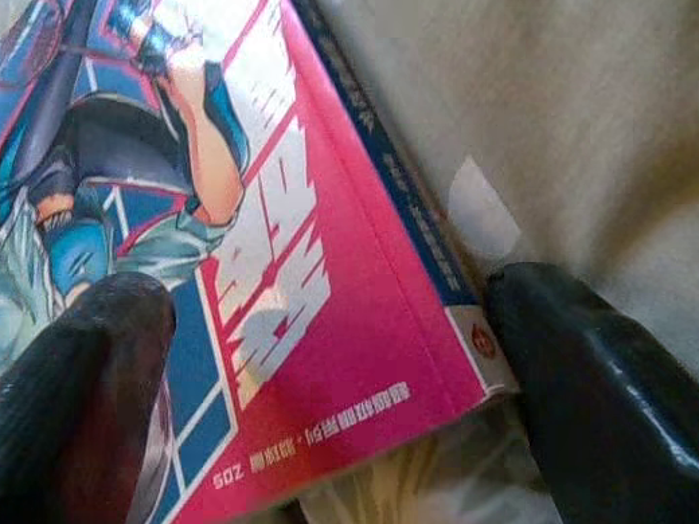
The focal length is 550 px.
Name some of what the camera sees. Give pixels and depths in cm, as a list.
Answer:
- cover [172,219]: 13.5 cm

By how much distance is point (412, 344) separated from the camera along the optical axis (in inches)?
3.66

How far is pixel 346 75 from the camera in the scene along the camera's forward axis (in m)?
0.117

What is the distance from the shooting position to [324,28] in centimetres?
12.3

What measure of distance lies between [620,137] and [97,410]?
83mm

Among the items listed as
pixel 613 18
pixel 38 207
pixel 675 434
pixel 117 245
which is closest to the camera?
pixel 675 434

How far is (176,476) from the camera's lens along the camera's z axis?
0.388ft

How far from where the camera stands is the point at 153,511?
120 mm

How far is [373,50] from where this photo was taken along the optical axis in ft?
0.369

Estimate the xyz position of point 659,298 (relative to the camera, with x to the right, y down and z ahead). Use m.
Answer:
(0.047, 0.006, 0.083)

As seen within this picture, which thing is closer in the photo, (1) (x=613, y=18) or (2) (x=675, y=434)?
(2) (x=675, y=434)

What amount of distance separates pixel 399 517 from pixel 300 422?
0.025 m

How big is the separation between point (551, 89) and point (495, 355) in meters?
0.045

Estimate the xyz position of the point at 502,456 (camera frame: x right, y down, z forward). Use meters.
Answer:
(0.026, 0.033, 0.092)

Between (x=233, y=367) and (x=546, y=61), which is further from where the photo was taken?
(x=233, y=367)

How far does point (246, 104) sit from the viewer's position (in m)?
0.128

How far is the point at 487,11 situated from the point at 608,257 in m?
0.048

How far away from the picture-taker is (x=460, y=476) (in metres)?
0.093
